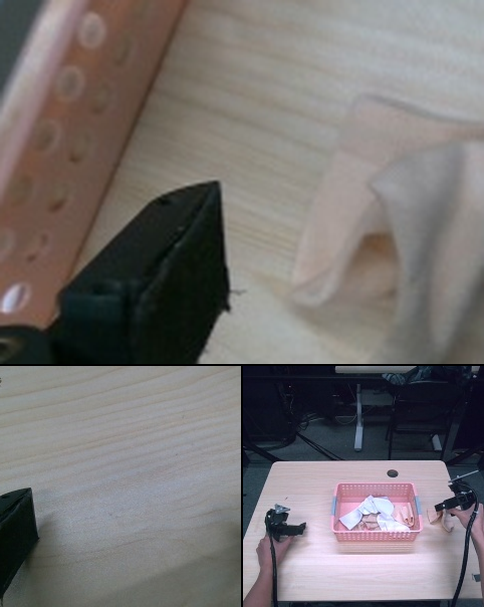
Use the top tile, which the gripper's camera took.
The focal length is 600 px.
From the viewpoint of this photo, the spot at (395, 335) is 15.4 cm away.
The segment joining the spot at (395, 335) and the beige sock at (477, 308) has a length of 2.4 cm.
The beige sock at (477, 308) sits 15.4 cm from the camera.
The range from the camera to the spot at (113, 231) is 20.1 cm.
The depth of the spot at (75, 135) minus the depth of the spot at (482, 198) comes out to 3.1 cm.
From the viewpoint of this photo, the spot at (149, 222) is 8.8 cm away.
